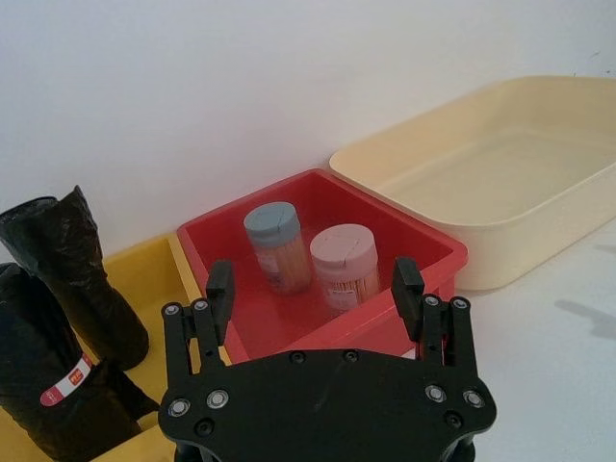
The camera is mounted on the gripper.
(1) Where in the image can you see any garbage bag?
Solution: column 33, row 385
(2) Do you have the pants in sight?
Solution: no
